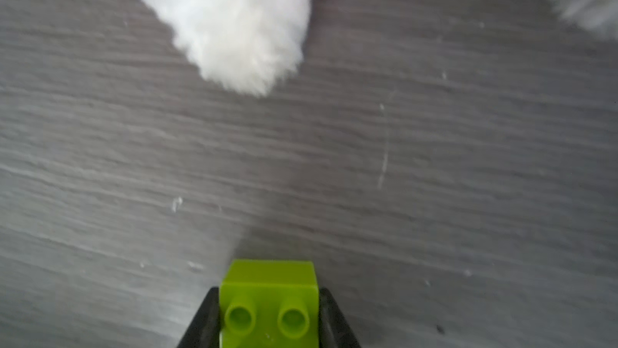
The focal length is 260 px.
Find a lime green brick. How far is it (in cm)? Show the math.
Pixel: (269, 291)
Edge pixels: (221, 321), (318, 321)
Apparent size = 318 - 221 = 97 px
Real size ≈ 2.9 cm
Depth = focal length · real size / apparent size = 260 · 2.9 / 97 = 7.8 cm
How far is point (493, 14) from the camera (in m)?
0.09
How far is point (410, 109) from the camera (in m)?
0.10
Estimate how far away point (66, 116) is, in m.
0.11
